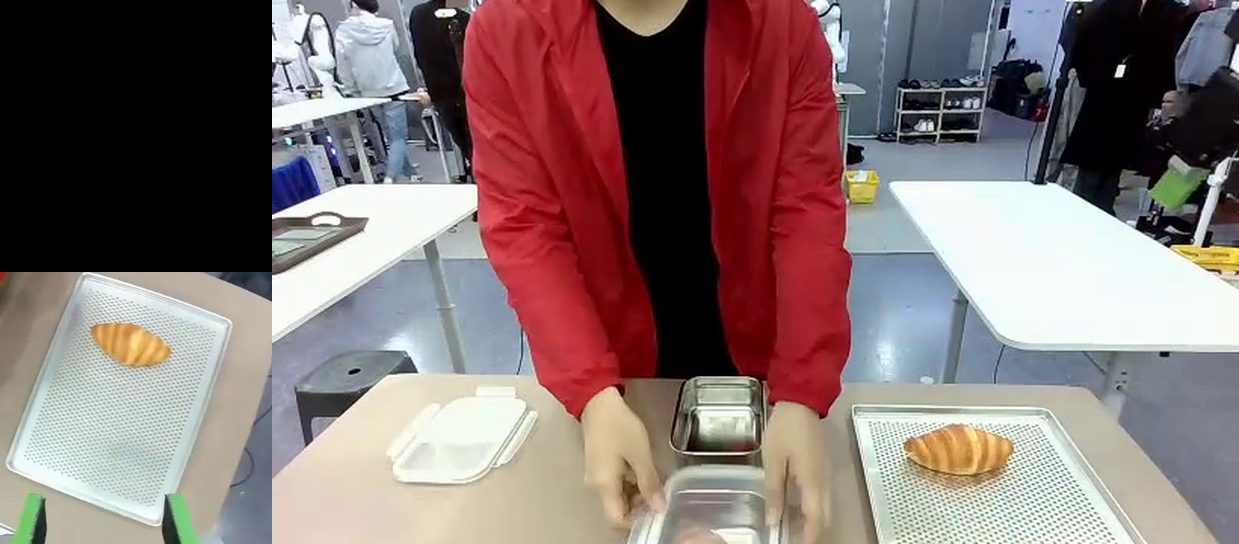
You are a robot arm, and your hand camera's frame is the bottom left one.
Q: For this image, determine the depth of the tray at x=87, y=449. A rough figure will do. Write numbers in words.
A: five hundred eighty-six millimetres
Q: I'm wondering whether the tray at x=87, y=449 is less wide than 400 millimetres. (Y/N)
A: Y
